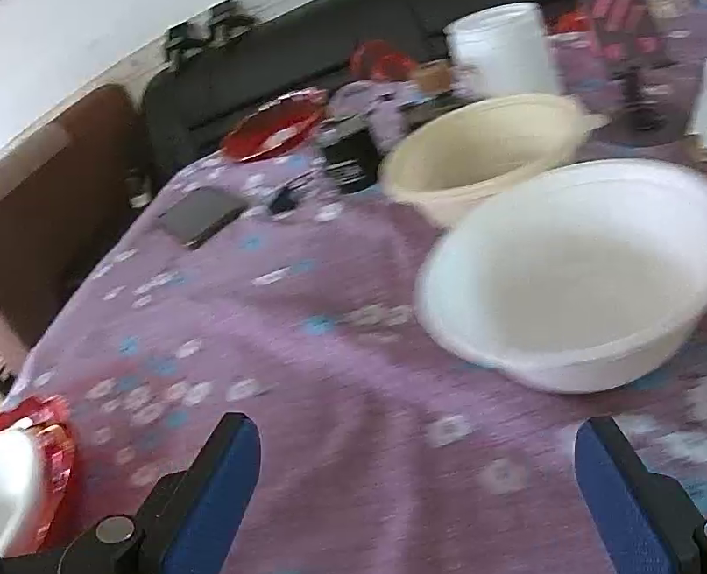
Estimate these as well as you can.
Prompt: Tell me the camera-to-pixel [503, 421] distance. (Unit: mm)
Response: About 239 mm

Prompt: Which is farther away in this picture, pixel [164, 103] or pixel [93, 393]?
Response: Pixel [164, 103]

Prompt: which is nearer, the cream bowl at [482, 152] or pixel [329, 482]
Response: Pixel [329, 482]

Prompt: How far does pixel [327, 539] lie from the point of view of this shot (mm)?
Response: About 229 mm

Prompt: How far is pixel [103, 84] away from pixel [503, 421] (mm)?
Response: About 2130 mm

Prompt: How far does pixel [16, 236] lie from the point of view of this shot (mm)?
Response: About 1312 mm

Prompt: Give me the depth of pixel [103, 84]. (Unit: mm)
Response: About 1868 mm

